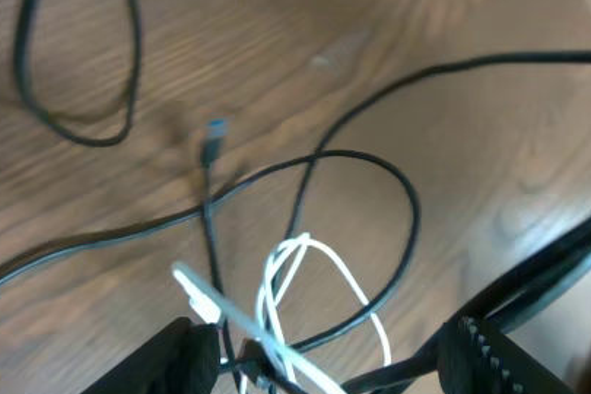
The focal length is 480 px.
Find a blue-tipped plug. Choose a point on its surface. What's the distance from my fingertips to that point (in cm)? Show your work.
Where the fingertips would meet: at (326, 345), depth ≈ 9.5 cm
Blue-tipped plug: at (216, 130), depth ≈ 34.8 cm
Ahead = object depth - fingertip depth = 34.8 - 9.5 = 25.3 cm
Right of the fingertips ≈ -8.3 cm
Down from the fingertips ≈ -6.8 cm
Distance = √(ahead² + right² + down²) = √(25.3² + (-8.3)² + (-6.8)²) = 27.5 cm
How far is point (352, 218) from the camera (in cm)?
39.0
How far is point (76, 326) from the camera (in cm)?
26.7
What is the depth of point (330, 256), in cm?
36.9
